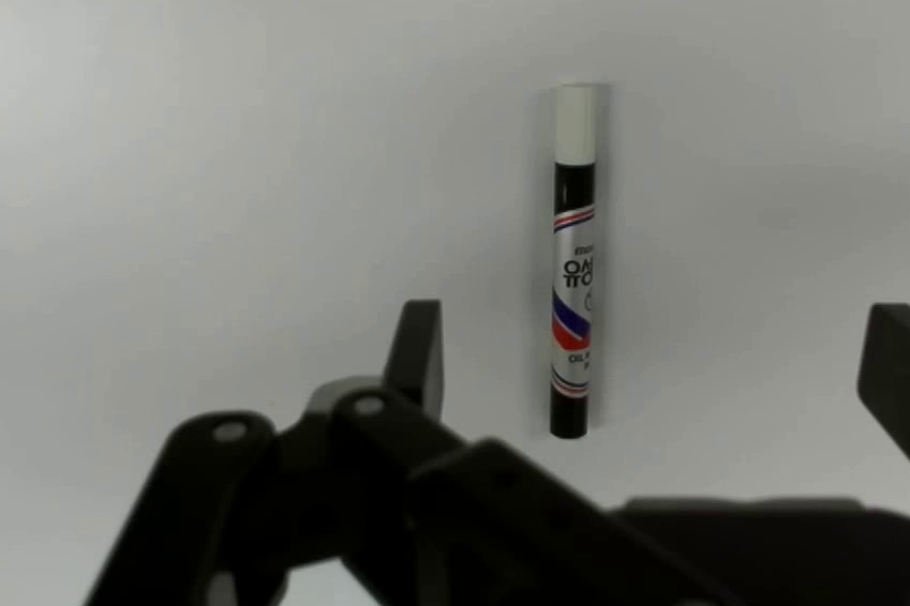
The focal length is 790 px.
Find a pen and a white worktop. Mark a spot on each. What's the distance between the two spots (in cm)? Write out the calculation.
Pen: at (575, 277), depth ~ 30.3 cm
White worktop: at (142, 170), depth ~ 30.8 cm
Gap across the image ~ 17.4 cm
Depth gap = 30.8 - 30.3 = 0.5 cm
Distance = sqrt(gap across the image**2 + depth gap**2) = sqrt(17.4**2 + 0.5**2) = 17.4 cm
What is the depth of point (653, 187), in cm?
30.3
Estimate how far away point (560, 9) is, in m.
0.284
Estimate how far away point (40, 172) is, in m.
0.310
